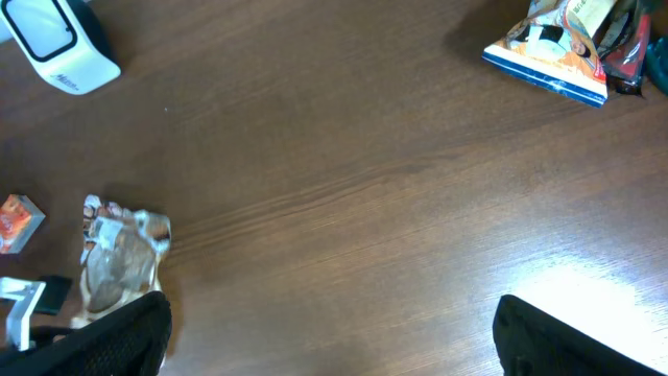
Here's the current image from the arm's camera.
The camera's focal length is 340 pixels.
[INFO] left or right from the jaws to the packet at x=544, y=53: right
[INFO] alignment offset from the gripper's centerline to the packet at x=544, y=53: 9in right, 2in up
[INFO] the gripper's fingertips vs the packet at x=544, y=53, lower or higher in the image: lower
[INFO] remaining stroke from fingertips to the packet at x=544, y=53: 13in
